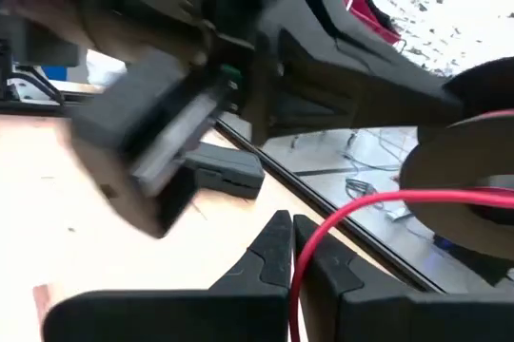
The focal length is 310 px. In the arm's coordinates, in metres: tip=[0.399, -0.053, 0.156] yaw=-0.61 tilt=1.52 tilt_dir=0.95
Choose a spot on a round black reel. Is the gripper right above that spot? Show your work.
Round black reel: at (505, 142)
Where the gripper would land: below the image
Gap right in the image ≈ 0.053 m
Gap up in the image ≈ -0.003 m
Image right, in the arm's axes = (cos(yaw), sin(yaw)) = (cos(-0.61), sin(-0.61)) = (0.820, -0.573)
Image up, in the arm's axes = (-sin(yaw), cos(yaw)) = (0.573, 0.820)
Move = gap right × image right + gap up × image up = 0.053 × (0.820, -0.573) + (-0.003) × (0.573, 0.820) = (0.042, -0.033) m
Goal = tip + move = (0.399, -0.053) + (0.042, -0.033) = (0.441, -0.086) m
Length of the move = √(0.042² + (-0.033)²) = 0.053 m
Lined up (within 0.02 m)? 0.053 ≥ 0.02, so no
